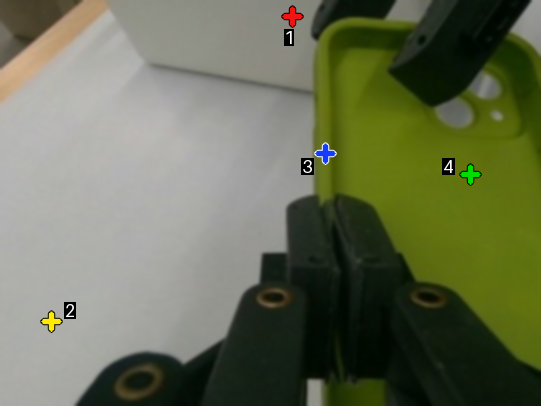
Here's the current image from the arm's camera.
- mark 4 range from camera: 11.3 centimeters
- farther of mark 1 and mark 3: mark 1
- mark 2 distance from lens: 24.4 centimeters
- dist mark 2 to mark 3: 21.4 centimeters
